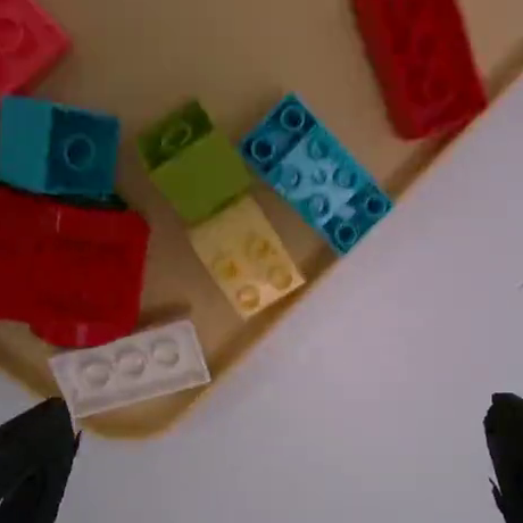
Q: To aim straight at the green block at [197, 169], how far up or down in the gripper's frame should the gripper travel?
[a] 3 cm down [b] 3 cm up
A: [b] 3 cm up
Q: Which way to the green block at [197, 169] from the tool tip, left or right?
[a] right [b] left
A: [b] left
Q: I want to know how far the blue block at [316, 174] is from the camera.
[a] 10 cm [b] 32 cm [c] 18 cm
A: [c] 18 cm
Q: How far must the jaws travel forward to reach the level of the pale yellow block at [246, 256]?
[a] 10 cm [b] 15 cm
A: [a] 10 cm
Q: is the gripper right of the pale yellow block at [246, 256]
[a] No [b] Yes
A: [b] Yes
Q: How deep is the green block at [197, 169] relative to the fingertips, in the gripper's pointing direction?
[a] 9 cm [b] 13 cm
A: [a] 9 cm
